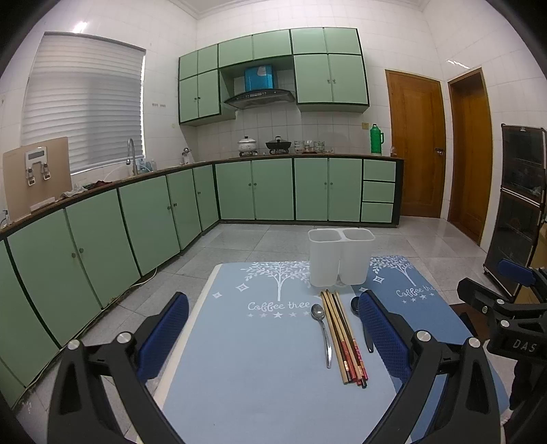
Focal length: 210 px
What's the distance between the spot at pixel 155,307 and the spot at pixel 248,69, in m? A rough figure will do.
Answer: Roughly 2.72 m.
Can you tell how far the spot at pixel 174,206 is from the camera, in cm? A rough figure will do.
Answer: Roughly 170 cm.
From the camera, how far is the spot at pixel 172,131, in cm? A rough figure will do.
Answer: Roughly 227 cm.
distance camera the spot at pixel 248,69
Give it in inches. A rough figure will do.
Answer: Roughly 80 in.
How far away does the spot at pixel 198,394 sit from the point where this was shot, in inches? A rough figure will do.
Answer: Roughly 9 in.
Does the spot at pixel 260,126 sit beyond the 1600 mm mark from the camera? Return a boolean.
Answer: True
